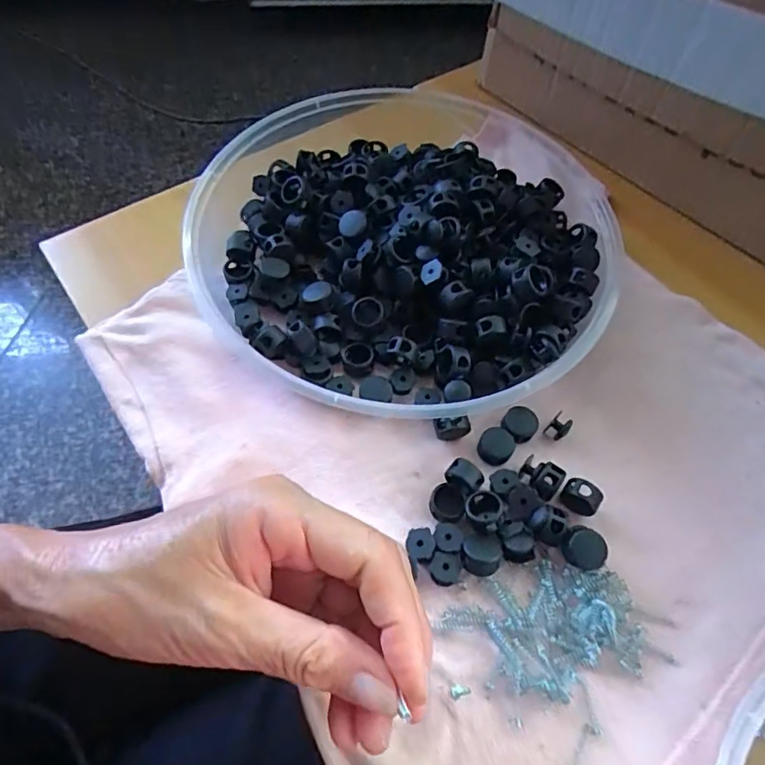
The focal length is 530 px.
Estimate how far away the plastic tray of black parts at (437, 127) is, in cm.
31.3
